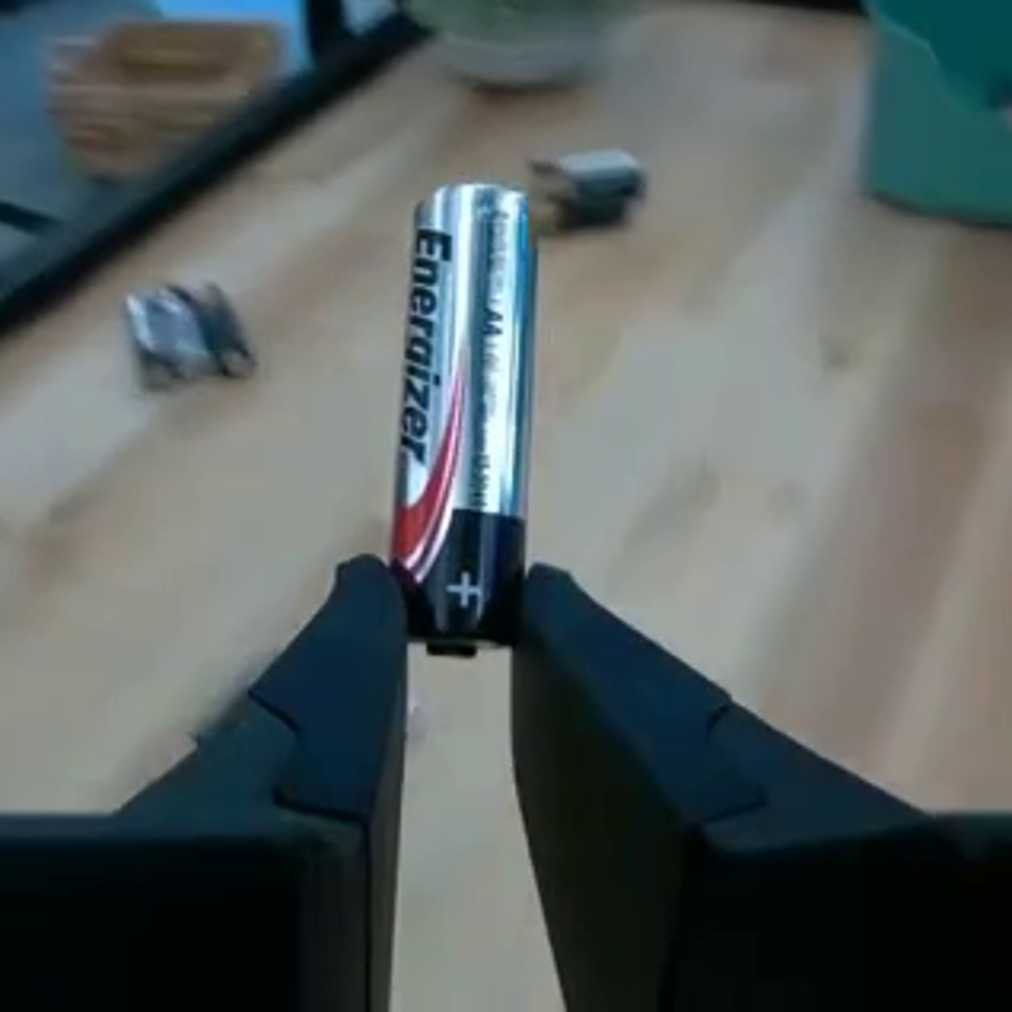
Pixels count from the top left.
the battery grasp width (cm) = 1.3
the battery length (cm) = 4.9
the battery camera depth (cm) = 10.5
